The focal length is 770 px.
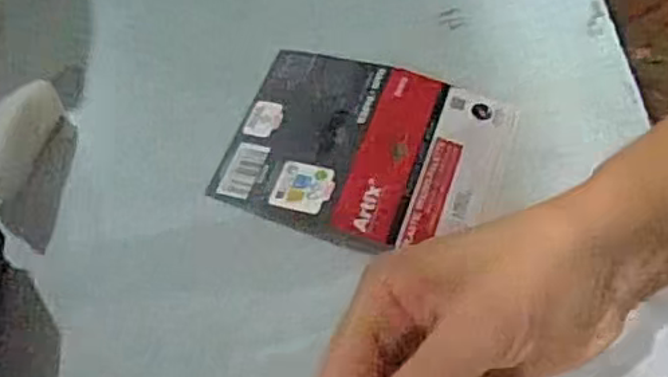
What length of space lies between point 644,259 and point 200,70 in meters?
0.251

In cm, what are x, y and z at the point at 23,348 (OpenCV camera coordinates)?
(-12.8, 6.6, 31.7)

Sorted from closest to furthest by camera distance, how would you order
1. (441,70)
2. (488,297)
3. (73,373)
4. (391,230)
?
(488,297), (73,373), (391,230), (441,70)

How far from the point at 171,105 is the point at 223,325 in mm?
128

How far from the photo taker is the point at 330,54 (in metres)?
0.414

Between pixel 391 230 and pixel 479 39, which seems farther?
pixel 479 39

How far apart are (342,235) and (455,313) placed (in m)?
0.128

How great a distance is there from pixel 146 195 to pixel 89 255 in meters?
0.039

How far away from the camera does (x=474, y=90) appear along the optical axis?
1.309 ft

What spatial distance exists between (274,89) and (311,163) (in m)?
0.053

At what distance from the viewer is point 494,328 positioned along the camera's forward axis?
0.738ft

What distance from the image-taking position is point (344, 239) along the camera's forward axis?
35.1 cm

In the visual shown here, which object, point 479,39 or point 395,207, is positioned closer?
point 395,207

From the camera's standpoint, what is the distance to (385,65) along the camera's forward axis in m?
0.405

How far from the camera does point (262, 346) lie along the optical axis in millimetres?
325

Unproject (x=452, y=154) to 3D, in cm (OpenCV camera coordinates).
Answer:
(5.9, -1.7, 37.8)

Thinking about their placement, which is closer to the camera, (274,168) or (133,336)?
(133,336)

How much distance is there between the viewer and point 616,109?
15.59 inches

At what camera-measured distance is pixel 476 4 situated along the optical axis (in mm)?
439

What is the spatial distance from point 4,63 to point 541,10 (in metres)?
0.296

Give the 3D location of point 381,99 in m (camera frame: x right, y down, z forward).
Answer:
(0.024, -0.045, 0.391)

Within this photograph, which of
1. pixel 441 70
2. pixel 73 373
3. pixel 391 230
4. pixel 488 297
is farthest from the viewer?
pixel 441 70

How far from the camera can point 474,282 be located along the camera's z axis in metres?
0.234
